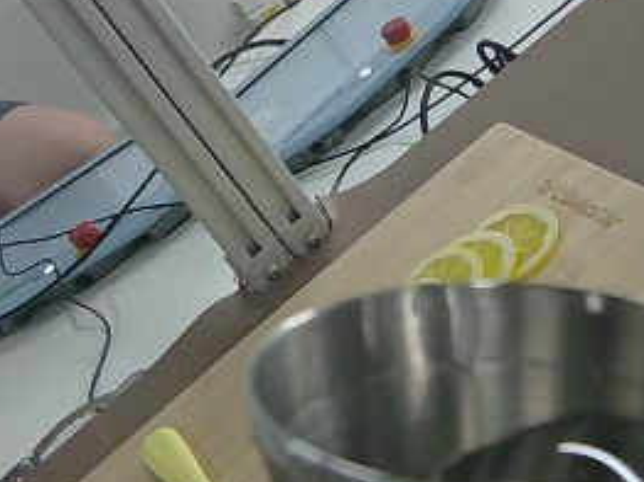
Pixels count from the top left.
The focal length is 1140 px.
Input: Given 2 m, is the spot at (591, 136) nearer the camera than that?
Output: Yes.
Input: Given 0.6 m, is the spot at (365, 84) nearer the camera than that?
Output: No.
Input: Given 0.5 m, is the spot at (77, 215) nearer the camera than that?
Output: No.
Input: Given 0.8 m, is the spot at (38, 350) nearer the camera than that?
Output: No.
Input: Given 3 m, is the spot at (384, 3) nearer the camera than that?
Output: Yes.
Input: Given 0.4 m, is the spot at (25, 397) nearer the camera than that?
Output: No.
